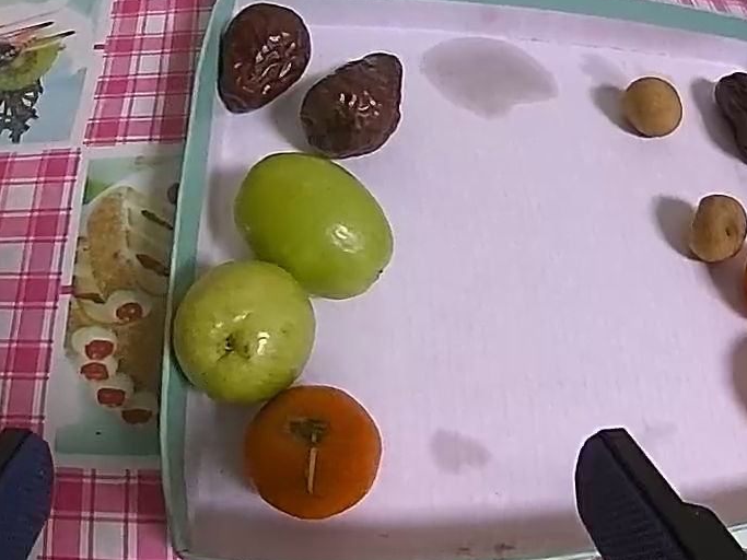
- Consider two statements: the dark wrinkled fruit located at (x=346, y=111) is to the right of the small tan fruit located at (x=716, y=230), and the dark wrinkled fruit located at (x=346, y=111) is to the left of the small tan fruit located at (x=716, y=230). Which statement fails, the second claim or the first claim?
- The first claim.
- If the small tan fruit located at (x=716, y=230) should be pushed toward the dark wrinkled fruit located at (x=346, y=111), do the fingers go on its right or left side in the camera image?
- Right.
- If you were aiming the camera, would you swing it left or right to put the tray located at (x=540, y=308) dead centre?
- Right.
